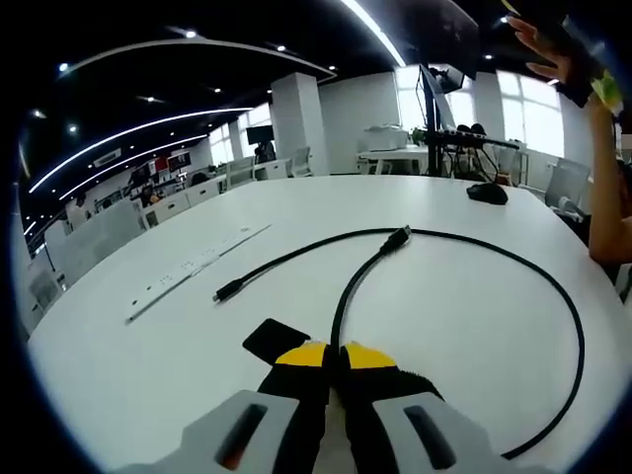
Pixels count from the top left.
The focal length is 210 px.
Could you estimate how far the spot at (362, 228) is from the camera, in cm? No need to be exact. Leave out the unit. 29
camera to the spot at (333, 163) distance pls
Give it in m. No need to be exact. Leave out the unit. 4.56
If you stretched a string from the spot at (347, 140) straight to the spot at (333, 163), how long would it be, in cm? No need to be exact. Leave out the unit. 63
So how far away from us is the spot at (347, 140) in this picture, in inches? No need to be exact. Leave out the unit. 165
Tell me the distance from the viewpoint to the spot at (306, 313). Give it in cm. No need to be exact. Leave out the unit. 16
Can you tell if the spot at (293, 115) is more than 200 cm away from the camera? Yes.
